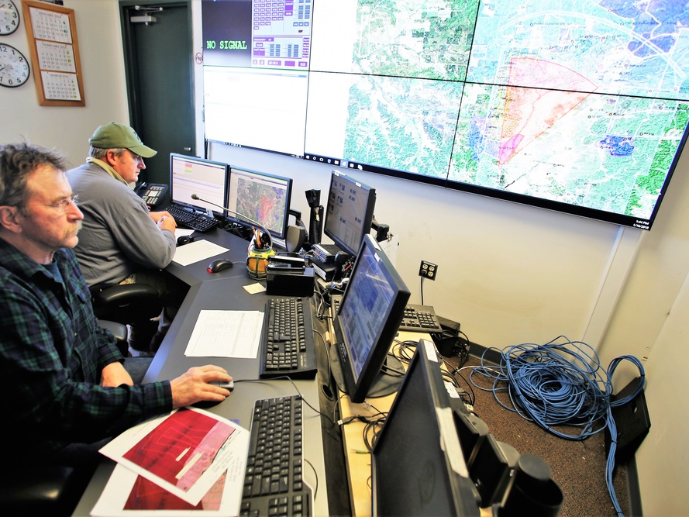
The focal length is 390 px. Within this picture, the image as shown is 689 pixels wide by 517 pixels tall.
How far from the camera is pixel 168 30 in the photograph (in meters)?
3.56

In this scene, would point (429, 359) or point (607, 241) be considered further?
point (607, 241)

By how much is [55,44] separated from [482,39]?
342 centimetres

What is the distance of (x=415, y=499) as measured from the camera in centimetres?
66

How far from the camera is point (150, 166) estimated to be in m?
4.13

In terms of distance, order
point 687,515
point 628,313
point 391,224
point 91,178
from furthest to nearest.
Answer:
point 391,224
point 628,313
point 91,178
point 687,515

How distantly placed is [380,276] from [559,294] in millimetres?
1812

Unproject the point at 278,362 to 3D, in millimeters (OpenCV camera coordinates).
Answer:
(-209, 329, 1235)

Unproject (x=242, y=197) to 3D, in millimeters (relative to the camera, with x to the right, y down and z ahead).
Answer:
(-633, -379, 2412)

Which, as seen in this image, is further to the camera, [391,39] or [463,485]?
[391,39]

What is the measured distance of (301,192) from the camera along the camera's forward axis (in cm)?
320

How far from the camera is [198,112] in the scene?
361cm

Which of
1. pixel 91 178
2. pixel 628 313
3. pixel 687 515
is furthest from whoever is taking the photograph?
pixel 628 313

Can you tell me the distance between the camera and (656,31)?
1.81 meters

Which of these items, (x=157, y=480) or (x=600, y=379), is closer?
(x=157, y=480)

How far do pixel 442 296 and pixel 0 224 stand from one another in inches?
95.5

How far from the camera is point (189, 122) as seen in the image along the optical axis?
3.75m

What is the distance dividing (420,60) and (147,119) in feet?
9.70

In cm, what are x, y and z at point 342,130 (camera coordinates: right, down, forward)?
(-2, -92, 282)

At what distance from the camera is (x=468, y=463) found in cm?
80

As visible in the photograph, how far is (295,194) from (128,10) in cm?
243

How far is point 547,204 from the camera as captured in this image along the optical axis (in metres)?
2.24

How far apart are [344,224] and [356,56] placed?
1.36 m
